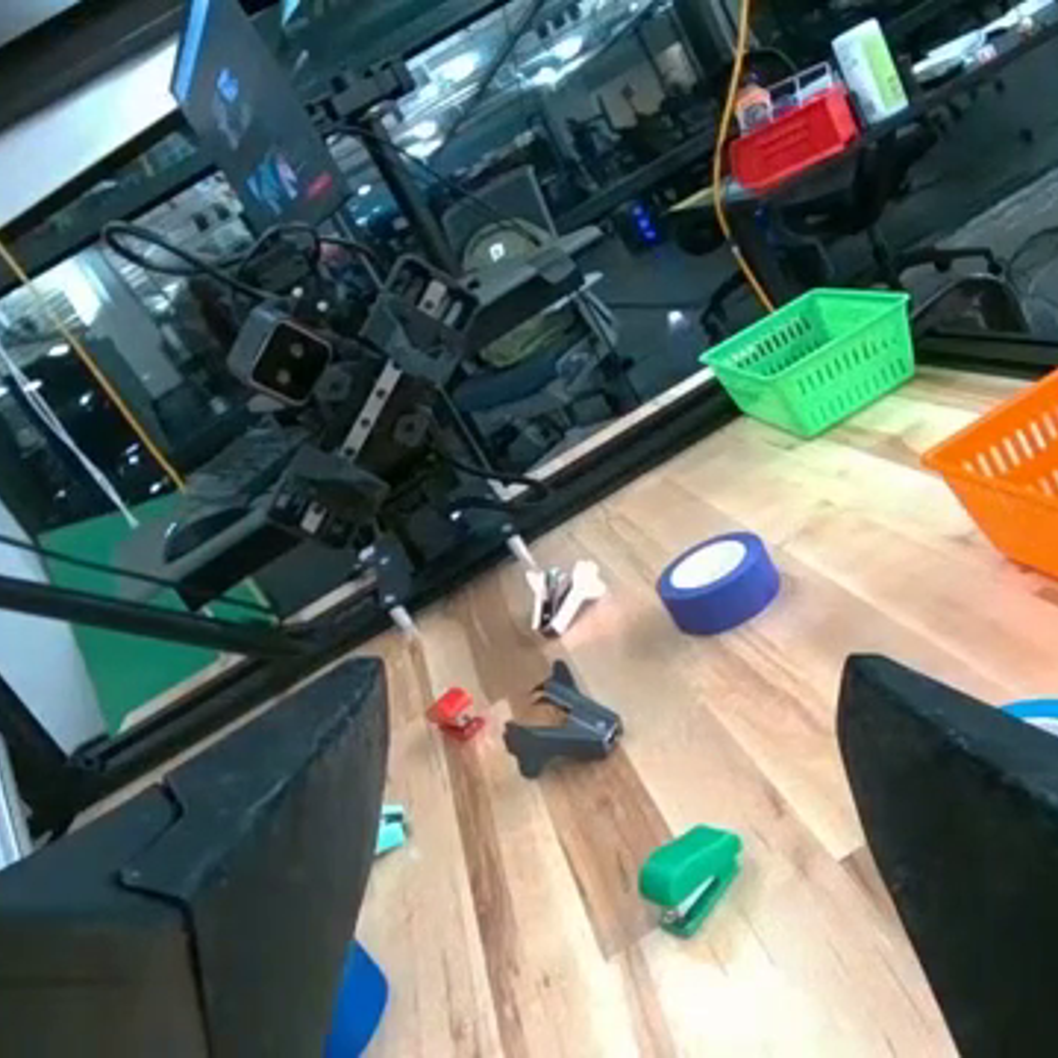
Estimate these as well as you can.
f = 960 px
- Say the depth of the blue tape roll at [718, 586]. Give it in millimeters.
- 490 millimeters
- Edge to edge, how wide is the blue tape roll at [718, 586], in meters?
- 0.060 meters
